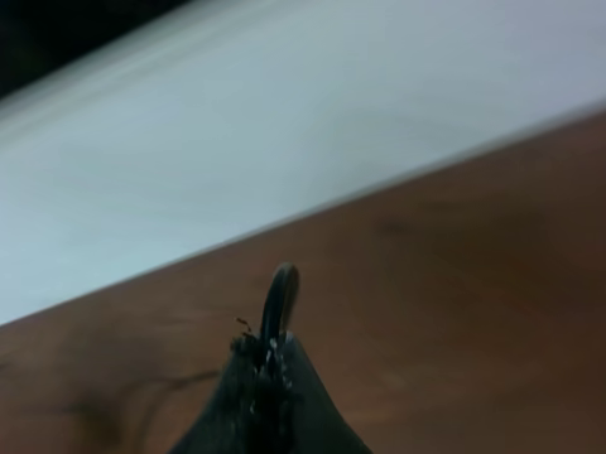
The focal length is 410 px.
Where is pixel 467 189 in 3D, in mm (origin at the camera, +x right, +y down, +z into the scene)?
(256, -59, 673)

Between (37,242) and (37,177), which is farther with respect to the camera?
(37,242)

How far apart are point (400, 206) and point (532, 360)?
28.5cm

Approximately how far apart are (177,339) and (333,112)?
44.3 centimetres

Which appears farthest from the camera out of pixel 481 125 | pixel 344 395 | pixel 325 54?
pixel 481 125

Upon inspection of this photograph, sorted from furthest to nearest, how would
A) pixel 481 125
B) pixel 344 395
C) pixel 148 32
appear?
pixel 481 125
pixel 344 395
pixel 148 32

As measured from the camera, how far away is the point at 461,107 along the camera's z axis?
618mm

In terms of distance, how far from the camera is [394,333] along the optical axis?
1.897ft

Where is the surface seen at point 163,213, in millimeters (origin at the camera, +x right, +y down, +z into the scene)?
(-232, -22, 659)

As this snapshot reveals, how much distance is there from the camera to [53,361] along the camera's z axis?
72.1 cm

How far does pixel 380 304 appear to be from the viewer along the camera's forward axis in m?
0.607

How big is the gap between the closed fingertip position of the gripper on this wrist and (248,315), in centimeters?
58.1

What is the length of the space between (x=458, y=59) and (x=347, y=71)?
0.487 ft

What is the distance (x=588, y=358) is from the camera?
500 mm

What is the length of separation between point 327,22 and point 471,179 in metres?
0.352

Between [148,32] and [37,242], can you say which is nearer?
[148,32]

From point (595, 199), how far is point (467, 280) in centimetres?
20.7

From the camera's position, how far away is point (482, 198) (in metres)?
0.657

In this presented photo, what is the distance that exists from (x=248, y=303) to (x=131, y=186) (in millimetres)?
264

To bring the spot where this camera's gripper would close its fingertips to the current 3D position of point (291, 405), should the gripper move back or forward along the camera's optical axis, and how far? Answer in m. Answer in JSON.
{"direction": "back", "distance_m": 0.026}

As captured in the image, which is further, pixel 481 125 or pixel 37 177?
pixel 481 125

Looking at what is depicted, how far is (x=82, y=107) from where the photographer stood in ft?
1.612

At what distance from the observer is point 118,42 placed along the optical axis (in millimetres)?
472

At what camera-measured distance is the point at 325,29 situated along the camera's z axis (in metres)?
0.488

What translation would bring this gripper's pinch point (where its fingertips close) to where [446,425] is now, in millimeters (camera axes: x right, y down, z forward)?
(177, 199, 405)

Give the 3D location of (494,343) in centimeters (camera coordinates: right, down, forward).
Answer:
(23.5, 14.5, 53.6)

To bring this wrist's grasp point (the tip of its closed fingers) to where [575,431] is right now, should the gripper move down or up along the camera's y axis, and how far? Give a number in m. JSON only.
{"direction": "down", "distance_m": 0.183}
